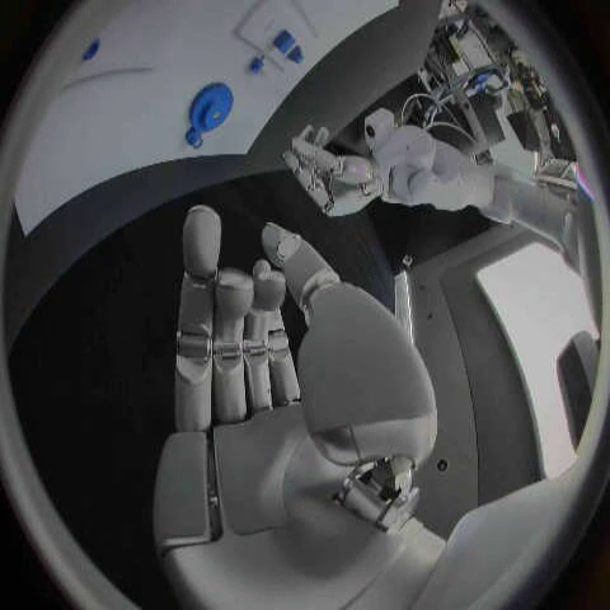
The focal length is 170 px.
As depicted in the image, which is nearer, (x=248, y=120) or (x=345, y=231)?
(x=248, y=120)

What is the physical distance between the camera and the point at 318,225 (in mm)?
1117

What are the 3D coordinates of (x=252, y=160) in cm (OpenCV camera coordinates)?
(-11.9, -28.4, 35.4)

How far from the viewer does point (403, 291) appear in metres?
2.47

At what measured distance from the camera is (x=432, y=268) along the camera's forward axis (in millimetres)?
2292

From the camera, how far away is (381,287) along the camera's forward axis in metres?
1.90

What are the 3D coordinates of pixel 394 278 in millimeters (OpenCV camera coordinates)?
(1597, -354, 2639)

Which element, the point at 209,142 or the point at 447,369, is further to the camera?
the point at 447,369

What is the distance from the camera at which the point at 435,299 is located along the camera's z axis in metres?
1.98

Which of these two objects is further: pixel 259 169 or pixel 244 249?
pixel 244 249

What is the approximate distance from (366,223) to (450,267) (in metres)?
1.52

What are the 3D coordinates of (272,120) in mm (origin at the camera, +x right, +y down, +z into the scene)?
(-57, -300, 266)

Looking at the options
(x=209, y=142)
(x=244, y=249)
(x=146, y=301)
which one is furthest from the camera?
(x=244, y=249)

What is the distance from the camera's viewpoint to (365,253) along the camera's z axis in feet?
5.58

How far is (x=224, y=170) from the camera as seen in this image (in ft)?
1.00

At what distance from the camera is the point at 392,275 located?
8.296 feet

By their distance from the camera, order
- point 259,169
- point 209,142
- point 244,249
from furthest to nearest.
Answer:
point 244,249
point 259,169
point 209,142

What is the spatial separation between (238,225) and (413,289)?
271.9cm

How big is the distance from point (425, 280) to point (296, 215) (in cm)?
244.3

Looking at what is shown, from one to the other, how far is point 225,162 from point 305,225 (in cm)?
75.1

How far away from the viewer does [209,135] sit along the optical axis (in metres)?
0.19

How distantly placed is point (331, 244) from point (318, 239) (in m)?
0.15

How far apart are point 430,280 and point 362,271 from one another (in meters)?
1.60
